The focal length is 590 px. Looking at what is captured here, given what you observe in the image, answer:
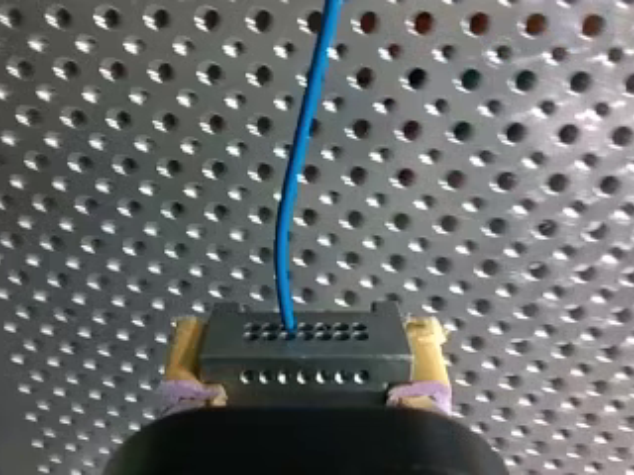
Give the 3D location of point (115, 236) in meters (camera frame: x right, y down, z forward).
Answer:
(-0.096, 0.000, 0.282)

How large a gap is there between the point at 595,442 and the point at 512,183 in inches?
5.95

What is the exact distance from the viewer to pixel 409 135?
0.254m

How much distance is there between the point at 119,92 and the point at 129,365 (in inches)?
5.75

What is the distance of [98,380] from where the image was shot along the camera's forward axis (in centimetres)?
31.8

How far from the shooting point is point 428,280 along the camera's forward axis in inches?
10.96

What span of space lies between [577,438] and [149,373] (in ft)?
0.738

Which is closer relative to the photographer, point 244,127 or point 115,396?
point 244,127

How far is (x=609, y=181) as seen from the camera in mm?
255

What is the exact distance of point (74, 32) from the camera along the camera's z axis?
24.5 centimetres

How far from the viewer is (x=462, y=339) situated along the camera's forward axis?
290mm

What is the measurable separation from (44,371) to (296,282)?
0.155 m

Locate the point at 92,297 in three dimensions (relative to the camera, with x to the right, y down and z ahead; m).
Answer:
(-0.113, 0.030, 0.297)

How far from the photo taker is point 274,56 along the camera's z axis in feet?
0.796

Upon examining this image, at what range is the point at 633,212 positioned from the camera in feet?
0.846

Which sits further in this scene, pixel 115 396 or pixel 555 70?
pixel 115 396

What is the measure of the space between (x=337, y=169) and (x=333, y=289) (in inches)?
2.36

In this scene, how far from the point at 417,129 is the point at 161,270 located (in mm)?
138

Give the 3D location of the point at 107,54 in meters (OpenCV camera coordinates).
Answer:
(-0.086, -0.076, 0.247)

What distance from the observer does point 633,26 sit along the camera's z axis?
0.226m
